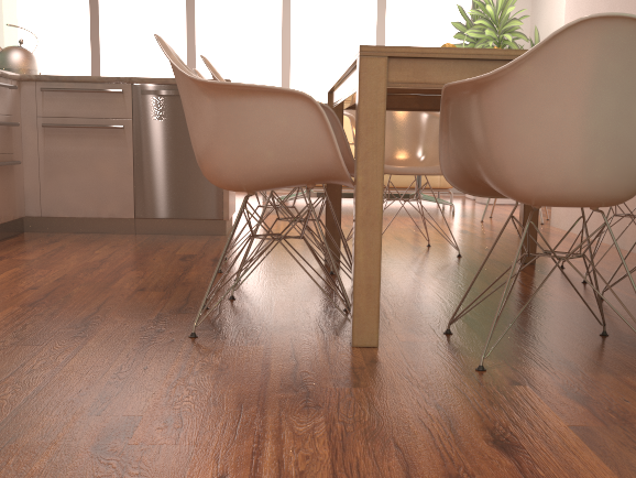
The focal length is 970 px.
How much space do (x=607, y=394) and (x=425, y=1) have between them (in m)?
9.04

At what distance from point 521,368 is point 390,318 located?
0.74 meters

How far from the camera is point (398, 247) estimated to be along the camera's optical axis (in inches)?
212

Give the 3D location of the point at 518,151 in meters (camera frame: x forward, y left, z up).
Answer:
(2.43, -0.50, 0.21)

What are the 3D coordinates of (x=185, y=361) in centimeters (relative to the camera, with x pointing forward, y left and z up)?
(249, 34, -32)

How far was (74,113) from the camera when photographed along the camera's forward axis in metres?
5.73

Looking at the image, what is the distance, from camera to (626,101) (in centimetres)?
236

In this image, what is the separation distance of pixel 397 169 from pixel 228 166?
7.18 ft

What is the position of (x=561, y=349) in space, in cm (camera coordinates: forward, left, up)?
(272, -69, -31)

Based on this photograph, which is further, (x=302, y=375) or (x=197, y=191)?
(x=197, y=191)

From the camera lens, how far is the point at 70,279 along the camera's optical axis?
392cm

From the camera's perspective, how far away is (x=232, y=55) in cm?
1078

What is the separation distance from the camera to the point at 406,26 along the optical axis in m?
10.8

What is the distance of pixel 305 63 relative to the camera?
10.8 meters

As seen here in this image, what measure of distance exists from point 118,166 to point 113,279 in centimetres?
195

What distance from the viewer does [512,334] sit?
2.94 metres

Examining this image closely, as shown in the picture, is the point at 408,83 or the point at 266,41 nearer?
the point at 408,83

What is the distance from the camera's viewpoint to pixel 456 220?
7.33 meters

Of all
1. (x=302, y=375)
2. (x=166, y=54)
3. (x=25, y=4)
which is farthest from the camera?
(x=25, y=4)

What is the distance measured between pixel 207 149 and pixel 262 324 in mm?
573

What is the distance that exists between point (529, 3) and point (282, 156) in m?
8.71

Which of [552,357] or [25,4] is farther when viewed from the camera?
[25,4]

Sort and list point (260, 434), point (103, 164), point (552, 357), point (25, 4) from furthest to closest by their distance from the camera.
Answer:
1. point (25, 4)
2. point (103, 164)
3. point (552, 357)
4. point (260, 434)
